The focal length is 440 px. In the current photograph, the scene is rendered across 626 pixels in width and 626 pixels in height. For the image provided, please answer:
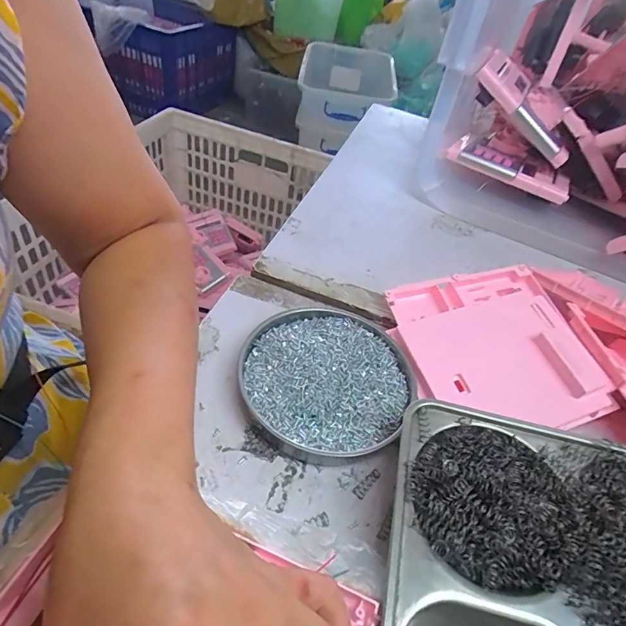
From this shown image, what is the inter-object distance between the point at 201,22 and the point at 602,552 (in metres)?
2.564

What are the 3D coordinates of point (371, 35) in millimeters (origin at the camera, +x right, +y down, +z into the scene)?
(282, -1343, 2106)

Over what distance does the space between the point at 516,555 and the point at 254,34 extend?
2.534 metres

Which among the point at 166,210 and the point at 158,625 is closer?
the point at 158,625

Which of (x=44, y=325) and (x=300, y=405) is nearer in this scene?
(x=300, y=405)

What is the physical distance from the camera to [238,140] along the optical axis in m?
1.308

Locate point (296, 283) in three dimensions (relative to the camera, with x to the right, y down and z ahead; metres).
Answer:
(-0.016, -0.029, 0.433)

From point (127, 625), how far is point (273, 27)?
2.514 m

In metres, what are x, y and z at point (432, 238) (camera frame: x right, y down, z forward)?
(0.150, -0.094, 0.549)

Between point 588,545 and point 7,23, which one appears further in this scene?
point 588,545

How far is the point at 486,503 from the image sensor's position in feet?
0.833

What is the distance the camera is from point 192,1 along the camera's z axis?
221.9 cm

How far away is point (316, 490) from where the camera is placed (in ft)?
0.978

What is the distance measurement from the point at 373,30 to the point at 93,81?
218.6 cm

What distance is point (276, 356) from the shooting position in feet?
1.144

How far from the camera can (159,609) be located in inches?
5.68

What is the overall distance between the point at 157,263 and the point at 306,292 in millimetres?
166

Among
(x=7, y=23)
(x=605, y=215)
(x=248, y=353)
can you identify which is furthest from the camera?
(x=605, y=215)

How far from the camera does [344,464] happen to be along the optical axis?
313 mm

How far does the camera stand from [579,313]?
0.409m

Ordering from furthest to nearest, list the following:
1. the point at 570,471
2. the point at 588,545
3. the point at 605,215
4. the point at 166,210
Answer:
the point at 605,215, the point at 166,210, the point at 570,471, the point at 588,545

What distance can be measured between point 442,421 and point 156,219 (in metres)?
0.243

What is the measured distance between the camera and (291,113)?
2.083 m
